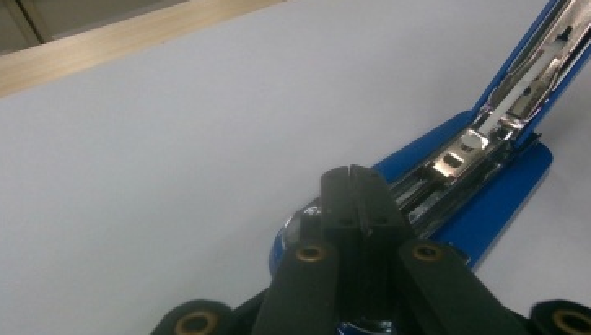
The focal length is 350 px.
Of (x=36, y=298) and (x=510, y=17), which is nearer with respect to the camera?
(x=36, y=298)

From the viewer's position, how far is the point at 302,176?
0.161m

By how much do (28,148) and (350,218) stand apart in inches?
6.67

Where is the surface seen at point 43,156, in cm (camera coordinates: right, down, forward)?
(-11.8, -0.5, 17.1)

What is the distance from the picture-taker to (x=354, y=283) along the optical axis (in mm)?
79

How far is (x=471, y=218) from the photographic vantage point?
0.129m

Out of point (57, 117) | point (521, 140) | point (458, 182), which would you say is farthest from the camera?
point (57, 117)

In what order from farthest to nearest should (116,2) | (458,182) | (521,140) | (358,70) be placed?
(116,2) > (358,70) > (521,140) > (458,182)

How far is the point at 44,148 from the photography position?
0.175 metres

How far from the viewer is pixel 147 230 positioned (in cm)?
14.2

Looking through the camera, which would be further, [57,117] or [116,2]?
[116,2]

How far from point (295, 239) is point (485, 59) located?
0.208 metres

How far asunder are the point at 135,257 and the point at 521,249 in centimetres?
14.8

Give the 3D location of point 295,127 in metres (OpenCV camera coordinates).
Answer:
(0.000, -0.021, 0.185)

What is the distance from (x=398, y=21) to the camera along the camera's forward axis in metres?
0.271

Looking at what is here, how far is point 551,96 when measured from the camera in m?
0.137

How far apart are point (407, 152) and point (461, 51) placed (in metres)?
0.130

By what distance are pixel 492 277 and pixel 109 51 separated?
299mm

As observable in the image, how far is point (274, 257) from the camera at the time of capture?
0.391 ft

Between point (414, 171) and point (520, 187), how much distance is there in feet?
0.193

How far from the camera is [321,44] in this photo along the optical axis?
0.245m

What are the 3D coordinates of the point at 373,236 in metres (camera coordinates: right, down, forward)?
(0.017, 0.015, 0.077)

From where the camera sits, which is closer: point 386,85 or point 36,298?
point 36,298
